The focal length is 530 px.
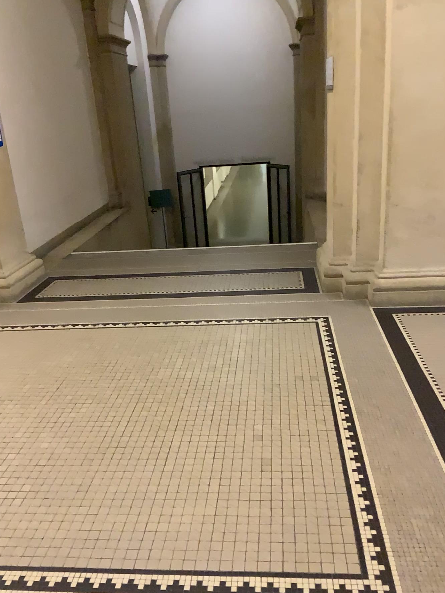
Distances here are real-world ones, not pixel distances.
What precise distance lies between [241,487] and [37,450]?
3.46 ft

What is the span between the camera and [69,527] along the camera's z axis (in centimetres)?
212

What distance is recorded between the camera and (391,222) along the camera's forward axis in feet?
12.9

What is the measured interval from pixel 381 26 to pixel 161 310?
8.48ft

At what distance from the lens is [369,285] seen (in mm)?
4169

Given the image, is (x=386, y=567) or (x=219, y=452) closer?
(x=386, y=567)

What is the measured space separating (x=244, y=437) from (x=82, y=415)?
918 millimetres

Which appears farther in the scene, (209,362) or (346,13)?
(346,13)

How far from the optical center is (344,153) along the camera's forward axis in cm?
415

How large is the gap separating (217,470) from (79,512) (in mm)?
606

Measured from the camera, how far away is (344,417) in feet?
8.82

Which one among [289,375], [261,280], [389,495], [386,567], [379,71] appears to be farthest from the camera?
[261,280]

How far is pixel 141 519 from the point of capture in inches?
84.1

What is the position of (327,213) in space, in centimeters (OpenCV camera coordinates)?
(89, -71, 450)

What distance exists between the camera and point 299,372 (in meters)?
3.17

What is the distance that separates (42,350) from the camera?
3.74m

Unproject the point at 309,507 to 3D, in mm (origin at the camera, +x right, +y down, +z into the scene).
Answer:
(347, 843, 2129)

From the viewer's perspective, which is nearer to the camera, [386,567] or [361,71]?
[386,567]

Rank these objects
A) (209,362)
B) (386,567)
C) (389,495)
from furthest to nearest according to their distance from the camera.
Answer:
1. (209,362)
2. (389,495)
3. (386,567)

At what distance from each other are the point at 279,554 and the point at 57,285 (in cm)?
368

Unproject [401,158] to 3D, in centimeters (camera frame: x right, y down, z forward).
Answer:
(128, -99, 376)

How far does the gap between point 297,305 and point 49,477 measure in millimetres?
2355

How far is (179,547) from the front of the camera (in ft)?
6.52
